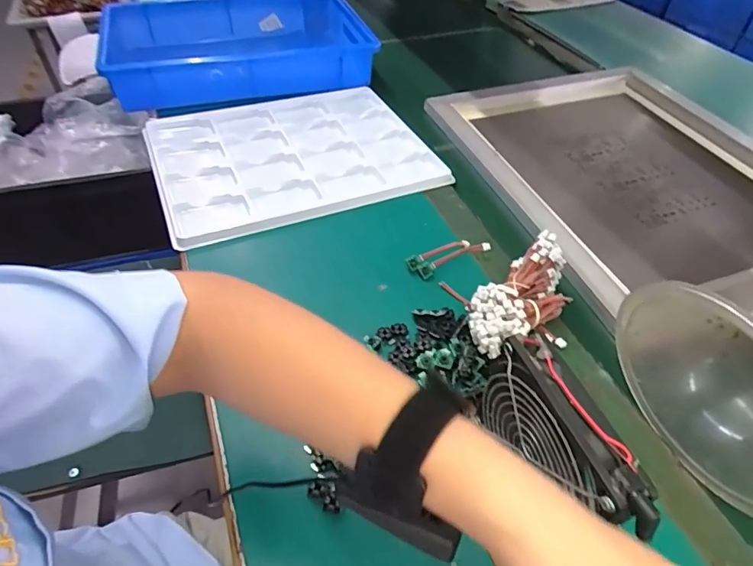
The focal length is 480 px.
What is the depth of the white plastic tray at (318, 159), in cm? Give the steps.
Edges: (168, 232), (445, 163)
True size: about 39.9 cm
Size in the image = sqrt((445 - 168)^2 + (232 - 163)^2) = 285 px
Distance from the camera = focal length * true size / size in the image = 480 * 39.9 / 285 = 67.2 cm
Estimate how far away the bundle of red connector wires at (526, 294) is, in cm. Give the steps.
Edges: (472, 341), (565, 260)
True size: about 12.2 cm
Size in the image = sqrt((565 - 472)^2 + (341 - 260)^2) = 123 px
Distance from the camera = focal length * true size / size in the image = 480 * 12.2 / 123 = 47.6 cm
